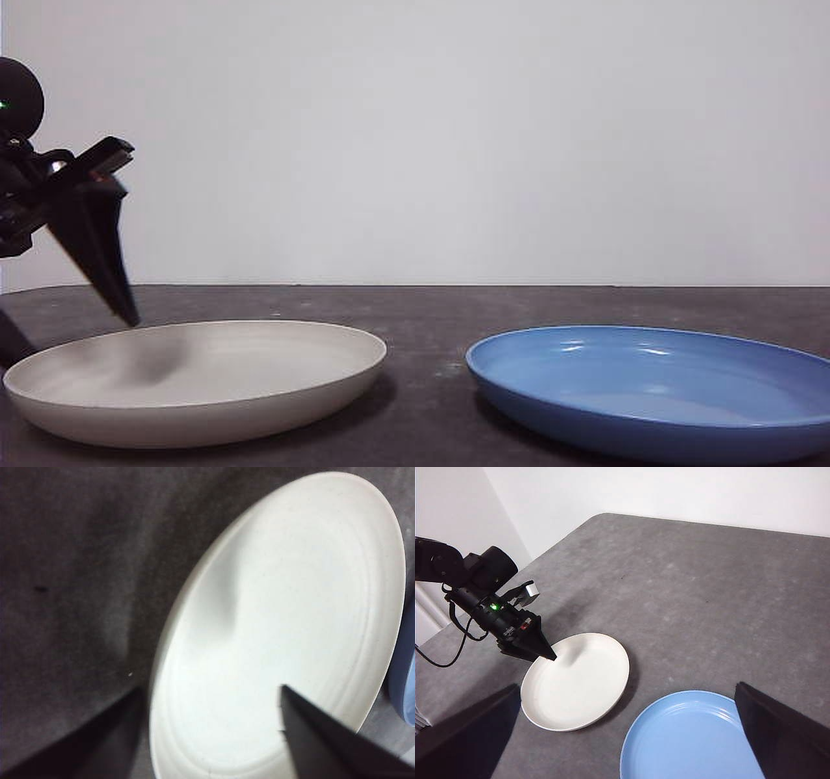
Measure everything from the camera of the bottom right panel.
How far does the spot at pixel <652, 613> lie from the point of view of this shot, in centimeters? 61.4cm
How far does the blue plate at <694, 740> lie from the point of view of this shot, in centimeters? 40.9cm
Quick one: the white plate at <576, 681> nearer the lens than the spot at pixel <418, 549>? No
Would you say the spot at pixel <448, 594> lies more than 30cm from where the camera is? Yes
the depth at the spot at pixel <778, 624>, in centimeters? 51.5cm
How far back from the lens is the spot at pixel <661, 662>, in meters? 0.520m
